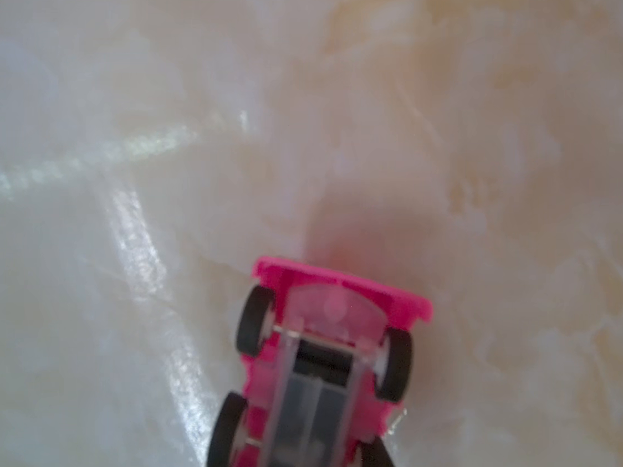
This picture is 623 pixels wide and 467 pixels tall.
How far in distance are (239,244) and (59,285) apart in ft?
0.149

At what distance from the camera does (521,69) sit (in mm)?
83

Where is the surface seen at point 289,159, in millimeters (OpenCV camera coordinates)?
(-5, -16, 85)

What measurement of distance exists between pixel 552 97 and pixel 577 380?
68mm

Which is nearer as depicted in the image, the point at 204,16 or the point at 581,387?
the point at 204,16

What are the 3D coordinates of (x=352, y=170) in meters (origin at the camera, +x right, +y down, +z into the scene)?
(0.009, -0.014, 0.086)

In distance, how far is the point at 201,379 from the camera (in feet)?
0.316

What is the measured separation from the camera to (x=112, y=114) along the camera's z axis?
81 millimetres

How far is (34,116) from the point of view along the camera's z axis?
0.264ft

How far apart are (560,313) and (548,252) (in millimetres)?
16

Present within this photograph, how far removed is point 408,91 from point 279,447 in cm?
7.5

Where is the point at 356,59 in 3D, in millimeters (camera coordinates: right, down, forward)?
(10, -36, 81)

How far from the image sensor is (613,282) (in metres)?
0.095

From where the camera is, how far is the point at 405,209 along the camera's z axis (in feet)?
0.291

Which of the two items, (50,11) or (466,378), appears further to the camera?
(466,378)

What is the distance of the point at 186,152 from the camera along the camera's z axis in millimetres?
84

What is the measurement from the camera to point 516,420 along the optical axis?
10.3 cm

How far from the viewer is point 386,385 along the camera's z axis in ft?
0.238

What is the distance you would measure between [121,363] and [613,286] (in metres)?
0.125

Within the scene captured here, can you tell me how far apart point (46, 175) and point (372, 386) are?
3.32 inches
